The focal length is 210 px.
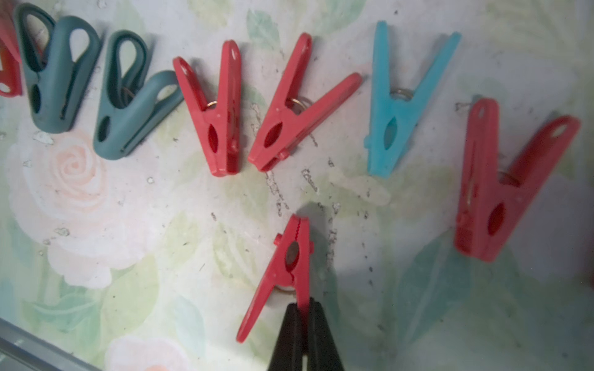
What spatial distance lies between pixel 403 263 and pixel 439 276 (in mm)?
15

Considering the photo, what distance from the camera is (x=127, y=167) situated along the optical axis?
0.117 metres

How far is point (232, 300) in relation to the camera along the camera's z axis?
0.360 feet

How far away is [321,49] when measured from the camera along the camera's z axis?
3.71 inches

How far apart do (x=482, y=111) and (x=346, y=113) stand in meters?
0.051

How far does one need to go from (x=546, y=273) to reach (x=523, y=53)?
0.270ft

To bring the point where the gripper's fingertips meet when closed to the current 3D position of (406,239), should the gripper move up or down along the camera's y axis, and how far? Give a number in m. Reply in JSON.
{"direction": "up", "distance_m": 0.031}

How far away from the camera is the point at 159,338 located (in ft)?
0.392

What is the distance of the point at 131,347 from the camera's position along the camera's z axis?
0.404 ft

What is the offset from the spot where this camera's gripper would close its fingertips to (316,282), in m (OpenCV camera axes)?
(0.008, -0.010, 0.005)

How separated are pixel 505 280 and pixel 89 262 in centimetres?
21.6

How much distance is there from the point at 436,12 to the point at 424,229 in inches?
3.31

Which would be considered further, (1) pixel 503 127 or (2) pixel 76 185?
(2) pixel 76 185

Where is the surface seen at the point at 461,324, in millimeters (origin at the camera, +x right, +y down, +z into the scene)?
(70, 54, 90)

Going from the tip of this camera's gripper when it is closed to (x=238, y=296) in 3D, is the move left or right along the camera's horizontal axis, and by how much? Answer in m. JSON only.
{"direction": "left", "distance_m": 0.033}

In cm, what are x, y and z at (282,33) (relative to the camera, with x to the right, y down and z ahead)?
(-0.8, -6.9, 9.7)

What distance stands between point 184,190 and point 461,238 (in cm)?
13.1

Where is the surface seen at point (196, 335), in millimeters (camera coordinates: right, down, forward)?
(-57, 74, 115)

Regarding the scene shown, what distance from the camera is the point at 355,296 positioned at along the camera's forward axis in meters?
0.098

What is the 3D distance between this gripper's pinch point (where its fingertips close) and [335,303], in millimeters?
17

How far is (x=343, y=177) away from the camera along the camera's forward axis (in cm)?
9.6

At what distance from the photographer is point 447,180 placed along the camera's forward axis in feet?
0.289

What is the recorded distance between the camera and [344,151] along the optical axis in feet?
0.312

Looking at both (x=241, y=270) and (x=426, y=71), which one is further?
(x=241, y=270)
